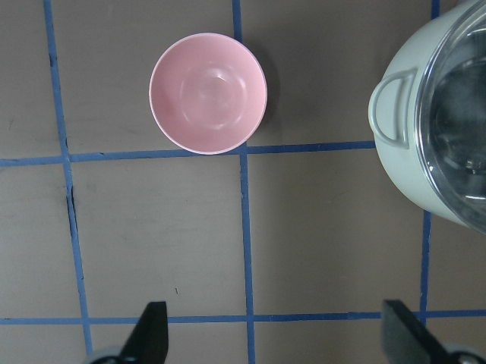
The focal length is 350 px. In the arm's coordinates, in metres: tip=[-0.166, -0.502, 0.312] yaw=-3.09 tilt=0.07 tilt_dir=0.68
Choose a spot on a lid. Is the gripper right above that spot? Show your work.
Lid: pixel (451, 100)
Spot straight below the gripper: (267, 192)
Gap right in the picture ~ 0.213 m
Gap up in the picture ~ 0.115 m
Picture right, in the arm's axes = (cos(yaw), sin(yaw)) = (cos(-3.09), sin(-3.09)) = (-0.999, -0.052)
Picture up, in the arm's axes = (-sin(yaw), cos(yaw)) = (0.052, -0.999)
Move = gap right * picture right + gap up * picture up = 0.213 * (-0.999, -0.052) + 0.115 * (0.052, -0.999) = (-0.207, -0.126) m
New position = tip + move = (-0.166, -0.502) + (-0.207, -0.126) = (-0.373, -0.628) m
Distance to move = sqrt((-0.207)**2 + (-0.126)**2) = 0.242 m
Lined up (within 0.02 m)? 0.242 >= 0.02, so no
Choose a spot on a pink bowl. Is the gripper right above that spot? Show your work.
Pink bowl: pixel (208, 85)
Spot straight below the gripper: (267, 192)
Gap right in the picture ~ -0.074 m
Gap up in the picture ~ 0.138 m
Picture right, in the arm's axes = (cos(yaw), sin(yaw)) = (cos(-3.09), sin(-3.09)) = (-0.999, -0.052)
Picture up, in the arm's axes = (-sin(yaw), cos(yaw)) = (0.052, -0.999)
Move = gap right * picture right + gap up * picture up = -0.074 * (-0.999, -0.052) + 0.138 * (0.052, -0.999) = (0.081, -0.134) m
New position = tip + move = (-0.166, -0.502) + (0.081, -0.134) = (-0.085, -0.636) m
Distance to move = sqrt(0.081**2 + (-0.134)**2) = 0.157 m
Lined up (within 0.02 m)? 0.157 >= 0.02, so no
